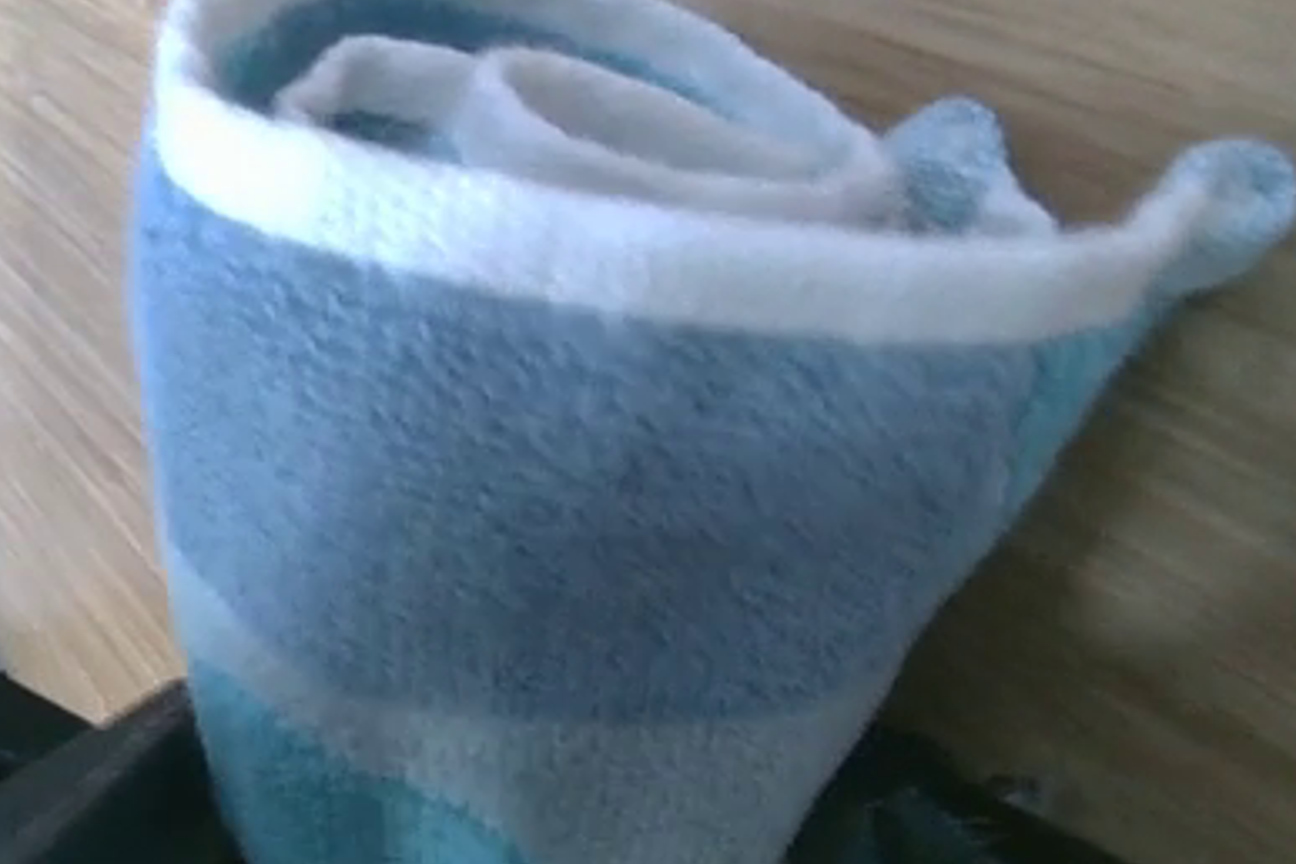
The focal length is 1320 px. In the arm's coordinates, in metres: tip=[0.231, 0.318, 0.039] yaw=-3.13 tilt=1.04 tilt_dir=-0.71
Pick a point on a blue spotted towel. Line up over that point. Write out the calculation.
Blue spotted towel: at (601, 393)
Spot straight below the gripper: (681, 673)
Offset right in the picture ~ 0.052 m, after correcting for the viewing angle (in raw pixels, the point is left of the landing spot)
Offset up in the picture ~ 0.046 m
Picture right, in the arm's axes = (cos(yaw), sin(yaw)) = (cos(-3.13), sin(-3.13)) = (-1.000, -0.012)
Picture up, in the arm's axes = (-sin(yaw), cos(yaw)) = (0.012, -1.000)
Move = offset right * picture right + offset up * picture up = 0.052 * (-1.000, -0.012) + 0.046 * (0.012, -1.000) = (-0.051, -0.047) m
New position = tip + move = (0.231, 0.318) + (-0.051, -0.047) = (0.180, 0.271) m
Length of the move = sqrt((-0.051)**2 + (-0.047)**2) = 0.069 m
Lined up to begin with (within 0.02 m)? 0.069 >= 0.02, so no
